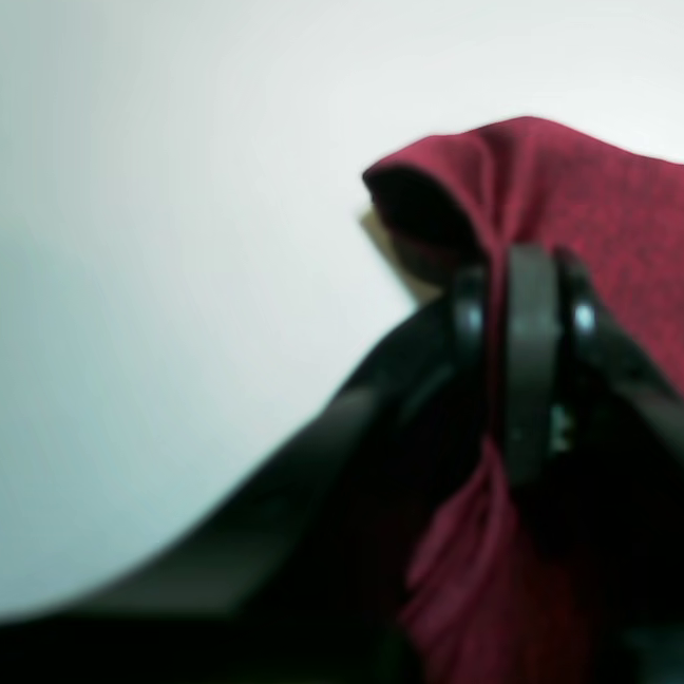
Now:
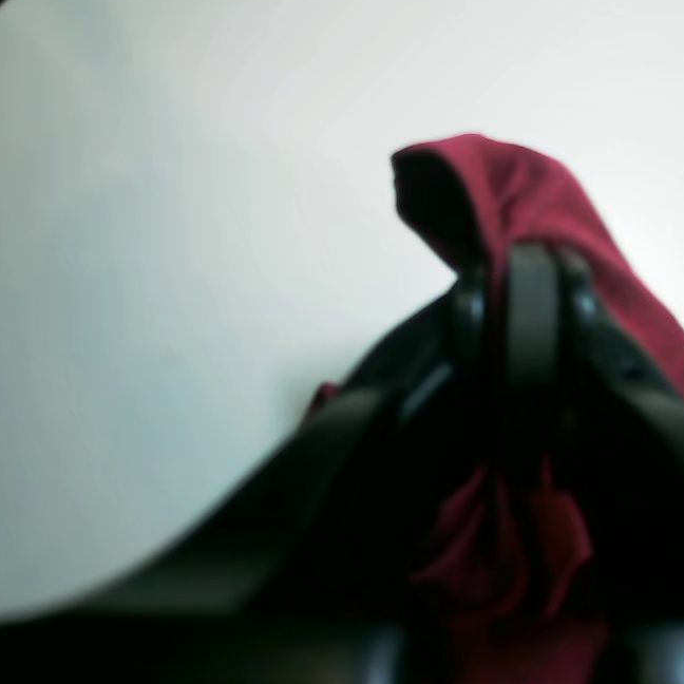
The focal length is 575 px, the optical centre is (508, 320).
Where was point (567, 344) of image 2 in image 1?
on the gripper
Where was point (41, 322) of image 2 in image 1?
out of view
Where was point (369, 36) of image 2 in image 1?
[223, 50]
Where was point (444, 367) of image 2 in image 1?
on the gripper
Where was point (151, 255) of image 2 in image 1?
out of view
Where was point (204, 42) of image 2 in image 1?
out of view
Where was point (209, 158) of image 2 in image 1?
out of view
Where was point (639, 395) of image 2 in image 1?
on the gripper
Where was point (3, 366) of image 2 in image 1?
out of view
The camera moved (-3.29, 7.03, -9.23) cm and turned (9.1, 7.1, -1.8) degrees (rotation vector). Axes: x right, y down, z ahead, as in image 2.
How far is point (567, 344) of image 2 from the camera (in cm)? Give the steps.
In image 1: it moves with the camera, so can't triangulate
Estimated depth ≈ 9.9 cm
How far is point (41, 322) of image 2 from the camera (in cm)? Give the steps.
In image 1: out of view, so can't triangulate
Estimated depth ≈ 17.1 cm
